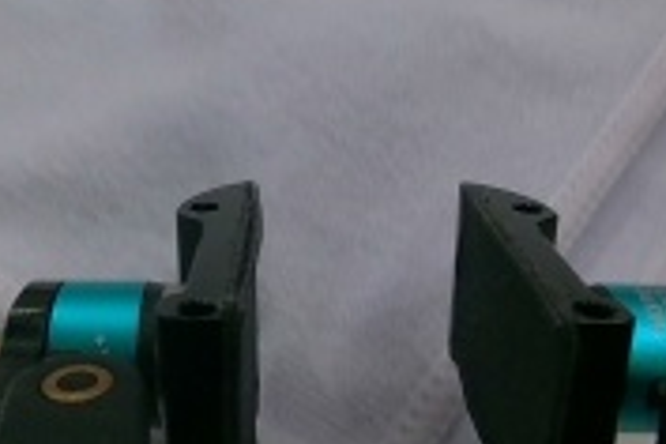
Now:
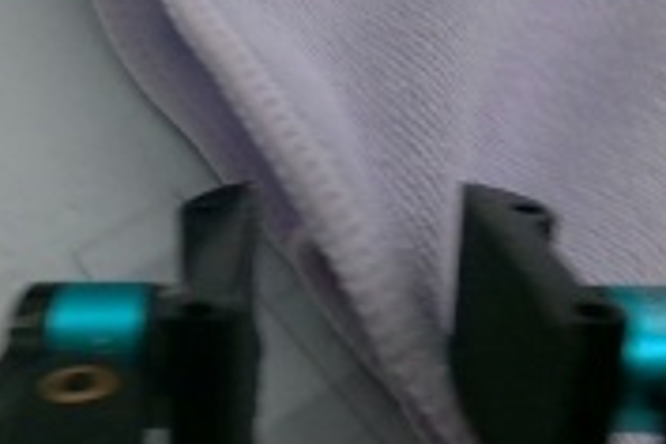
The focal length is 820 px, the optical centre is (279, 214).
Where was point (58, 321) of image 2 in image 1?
on the gripper
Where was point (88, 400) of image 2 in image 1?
on the gripper
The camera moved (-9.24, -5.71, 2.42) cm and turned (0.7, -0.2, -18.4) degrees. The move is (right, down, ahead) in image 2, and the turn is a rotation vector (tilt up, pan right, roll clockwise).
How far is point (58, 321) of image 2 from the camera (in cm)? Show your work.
In image 1: it moves with the camera, so can't triangulate
Estimated depth ≈ 7.7 cm
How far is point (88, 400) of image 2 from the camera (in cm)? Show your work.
In image 1: it moves with the camera, so can't triangulate
Estimated depth ≈ 6.7 cm
